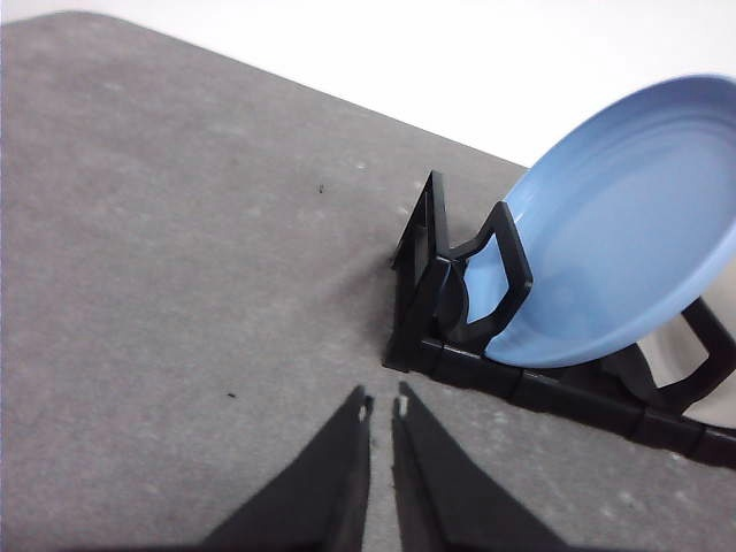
the spot at (202, 330) or the spot at (91, 151) nearer camera ... the spot at (202, 330)
the spot at (580, 511) camera depth ... 26.7 centimetres
the spot at (326, 138) depth ... 55.7 centimetres
the spot at (638, 200) z-depth ... 31.4 centimetres
camera-to-spot at (116, 274) distance ... 29.0 centimetres
